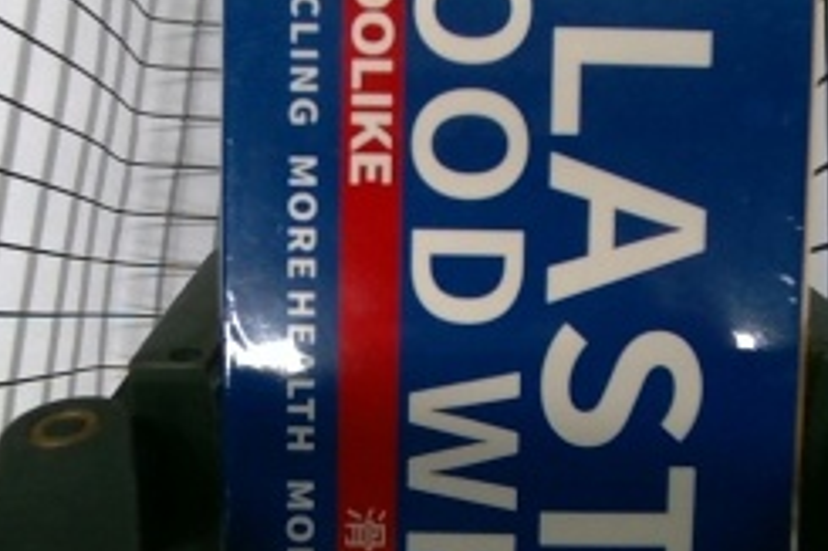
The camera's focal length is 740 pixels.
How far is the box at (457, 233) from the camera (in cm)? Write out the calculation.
Physical span ≈ 4.5 cm
Endpoints: (224, 233), (802, 233)
Apparent span = 802 - 224 = 578 px
Depth = focal length * physical span / apparent span = 740 * 4.5 / 578 = 5.8 cm
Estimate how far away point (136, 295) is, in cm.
19.0
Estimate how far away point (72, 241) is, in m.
0.194
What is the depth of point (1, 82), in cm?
20.2
